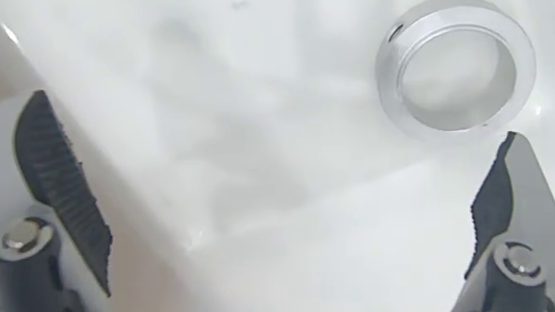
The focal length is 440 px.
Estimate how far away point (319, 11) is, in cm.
15.3
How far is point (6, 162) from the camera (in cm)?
8.8
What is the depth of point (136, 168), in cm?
19.2
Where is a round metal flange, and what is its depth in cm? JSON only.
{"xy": [500, 73], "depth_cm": 14.9}
